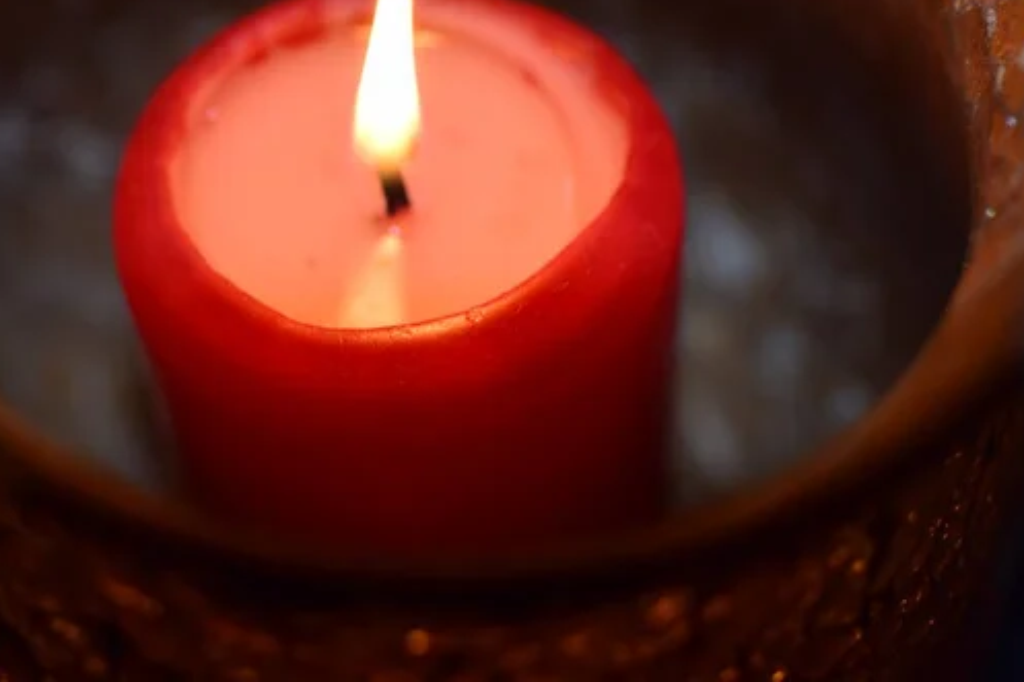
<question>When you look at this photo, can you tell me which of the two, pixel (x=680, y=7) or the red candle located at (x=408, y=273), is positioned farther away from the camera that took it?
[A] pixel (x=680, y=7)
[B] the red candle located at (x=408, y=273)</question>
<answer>A</answer>
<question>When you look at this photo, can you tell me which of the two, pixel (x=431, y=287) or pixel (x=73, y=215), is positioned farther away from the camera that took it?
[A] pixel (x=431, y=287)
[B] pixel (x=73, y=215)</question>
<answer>B</answer>
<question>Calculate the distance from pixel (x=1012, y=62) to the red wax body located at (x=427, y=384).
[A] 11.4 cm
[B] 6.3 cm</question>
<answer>B</answer>
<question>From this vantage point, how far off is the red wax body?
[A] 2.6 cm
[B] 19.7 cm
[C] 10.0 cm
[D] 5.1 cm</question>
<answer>B</answer>
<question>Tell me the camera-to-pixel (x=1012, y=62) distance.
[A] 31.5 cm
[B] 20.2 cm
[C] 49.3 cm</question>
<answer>B</answer>
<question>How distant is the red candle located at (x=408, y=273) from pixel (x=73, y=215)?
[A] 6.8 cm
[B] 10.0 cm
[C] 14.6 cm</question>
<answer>A</answer>
